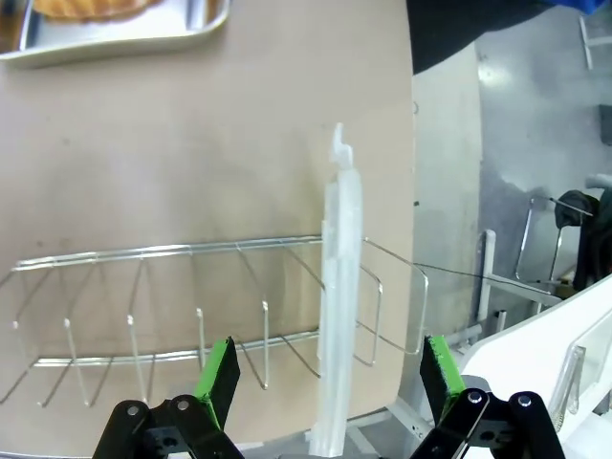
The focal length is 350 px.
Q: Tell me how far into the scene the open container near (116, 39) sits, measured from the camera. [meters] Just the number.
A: 0.176
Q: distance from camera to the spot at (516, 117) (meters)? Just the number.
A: 1.584
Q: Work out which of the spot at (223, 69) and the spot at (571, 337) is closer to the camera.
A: spot at (223, 69)
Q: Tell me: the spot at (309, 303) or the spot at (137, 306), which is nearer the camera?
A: spot at (137, 306)
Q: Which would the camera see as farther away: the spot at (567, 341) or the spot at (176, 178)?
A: spot at (567, 341)
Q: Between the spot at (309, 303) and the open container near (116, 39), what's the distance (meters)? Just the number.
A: 0.260
